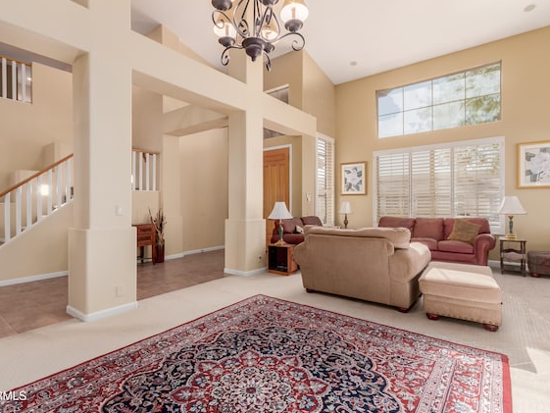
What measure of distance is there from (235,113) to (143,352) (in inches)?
153

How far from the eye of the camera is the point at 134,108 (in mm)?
7211

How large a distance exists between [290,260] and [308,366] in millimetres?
3051

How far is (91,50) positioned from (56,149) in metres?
3.94

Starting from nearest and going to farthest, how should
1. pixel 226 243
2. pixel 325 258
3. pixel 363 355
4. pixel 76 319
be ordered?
pixel 363 355 < pixel 76 319 < pixel 325 258 < pixel 226 243

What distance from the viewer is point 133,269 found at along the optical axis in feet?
11.3

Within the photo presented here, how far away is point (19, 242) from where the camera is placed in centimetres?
453

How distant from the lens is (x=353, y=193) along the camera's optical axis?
24.9 ft

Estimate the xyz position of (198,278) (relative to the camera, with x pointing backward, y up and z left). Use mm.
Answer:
(-4899, -1172, 1255)

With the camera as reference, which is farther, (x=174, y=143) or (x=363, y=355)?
(x=174, y=143)

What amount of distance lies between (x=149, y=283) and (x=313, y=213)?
384 cm

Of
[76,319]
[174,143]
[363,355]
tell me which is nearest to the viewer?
[363,355]

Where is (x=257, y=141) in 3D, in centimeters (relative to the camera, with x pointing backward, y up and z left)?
(-527, 114, 31)

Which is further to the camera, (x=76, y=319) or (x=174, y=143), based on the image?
(x=174, y=143)

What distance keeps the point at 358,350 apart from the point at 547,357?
144 cm

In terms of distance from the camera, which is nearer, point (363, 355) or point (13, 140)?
point (363, 355)

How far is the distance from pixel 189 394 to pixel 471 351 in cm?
218

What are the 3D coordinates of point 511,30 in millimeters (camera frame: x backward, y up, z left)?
(-5674, 3274, -4403)

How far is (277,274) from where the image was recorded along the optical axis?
522 cm

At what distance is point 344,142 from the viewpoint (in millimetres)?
7779

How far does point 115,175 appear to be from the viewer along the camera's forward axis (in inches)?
128

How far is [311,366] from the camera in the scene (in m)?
2.18

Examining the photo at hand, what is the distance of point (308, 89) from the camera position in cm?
689
